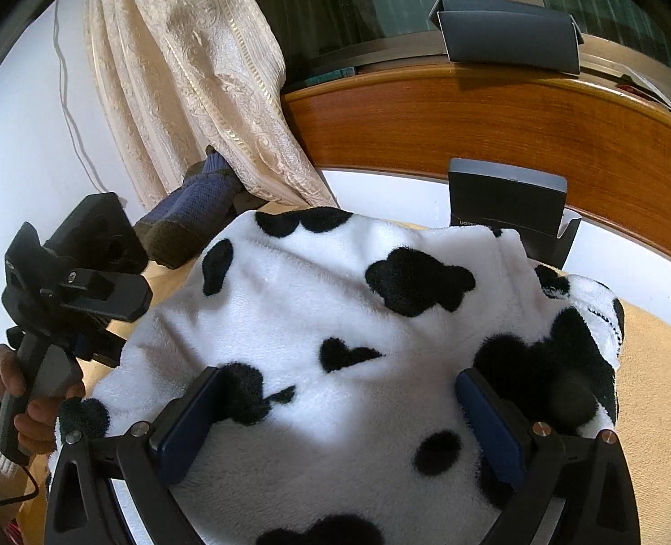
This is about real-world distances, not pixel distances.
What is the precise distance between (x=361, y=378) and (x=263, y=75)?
37.1 cm

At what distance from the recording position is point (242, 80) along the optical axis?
0.929 feet

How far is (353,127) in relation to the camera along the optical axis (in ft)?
0.90

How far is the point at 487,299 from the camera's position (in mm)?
118

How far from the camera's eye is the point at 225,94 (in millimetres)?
299

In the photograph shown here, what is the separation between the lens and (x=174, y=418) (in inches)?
2.67

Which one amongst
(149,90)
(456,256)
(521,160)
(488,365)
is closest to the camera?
(488,365)

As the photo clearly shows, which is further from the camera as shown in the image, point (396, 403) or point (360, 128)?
point (360, 128)

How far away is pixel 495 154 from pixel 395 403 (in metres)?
0.22

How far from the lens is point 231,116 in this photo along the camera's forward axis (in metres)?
0.32

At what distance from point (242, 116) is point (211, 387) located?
35.1 cm

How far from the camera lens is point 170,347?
109mm

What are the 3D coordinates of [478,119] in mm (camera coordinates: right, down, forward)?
(120, -133, 185)

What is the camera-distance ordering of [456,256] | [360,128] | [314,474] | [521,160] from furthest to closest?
[360,128]
[521,160]
[456,256]
[314,474]

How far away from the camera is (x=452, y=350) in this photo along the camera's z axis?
0.11 m

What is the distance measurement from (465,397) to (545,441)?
0.04 m

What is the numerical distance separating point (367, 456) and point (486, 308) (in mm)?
85

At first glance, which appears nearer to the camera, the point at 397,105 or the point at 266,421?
the point at 266,421

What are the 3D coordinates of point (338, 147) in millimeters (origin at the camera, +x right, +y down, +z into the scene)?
(3, -152, 309)

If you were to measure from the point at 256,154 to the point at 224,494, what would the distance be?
0.38 m

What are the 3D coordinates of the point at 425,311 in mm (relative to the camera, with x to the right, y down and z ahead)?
(42, 18, 122)

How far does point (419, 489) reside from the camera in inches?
2.67
